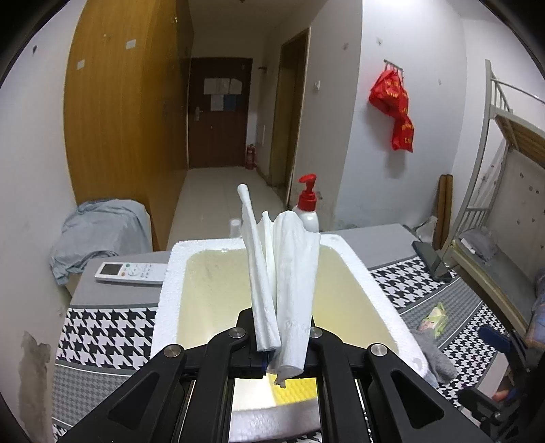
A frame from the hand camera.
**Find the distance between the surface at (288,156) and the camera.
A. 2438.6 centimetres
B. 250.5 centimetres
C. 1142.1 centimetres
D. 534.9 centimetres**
B

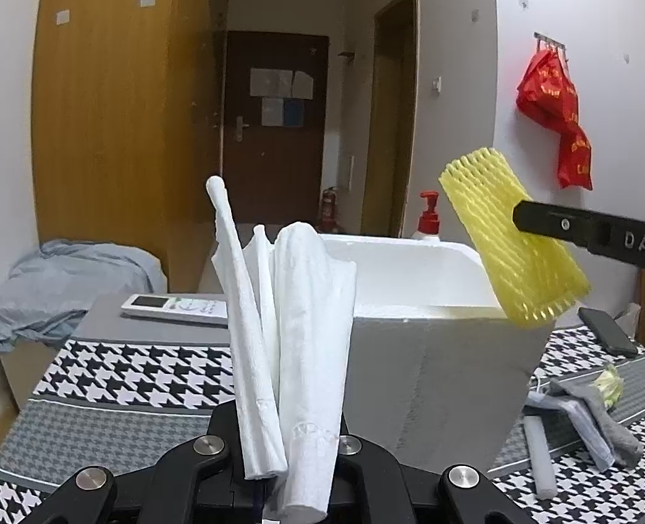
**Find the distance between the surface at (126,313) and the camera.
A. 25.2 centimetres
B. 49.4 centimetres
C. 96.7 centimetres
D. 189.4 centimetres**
B

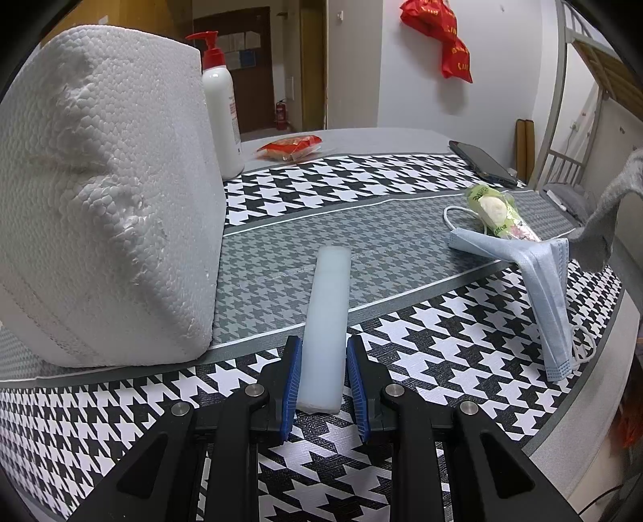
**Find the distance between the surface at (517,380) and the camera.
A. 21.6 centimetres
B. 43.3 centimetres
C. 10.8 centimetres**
C

